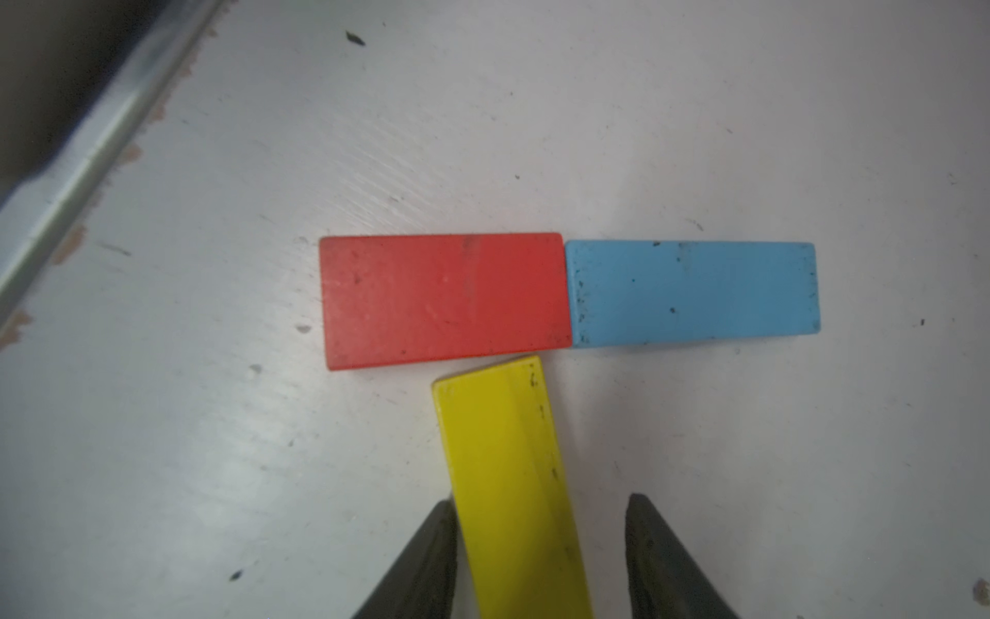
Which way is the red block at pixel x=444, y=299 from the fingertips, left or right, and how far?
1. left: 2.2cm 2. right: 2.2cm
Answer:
1
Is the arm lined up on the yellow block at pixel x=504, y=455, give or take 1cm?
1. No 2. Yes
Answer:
1
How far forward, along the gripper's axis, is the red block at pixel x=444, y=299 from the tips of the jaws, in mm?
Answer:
17mm.
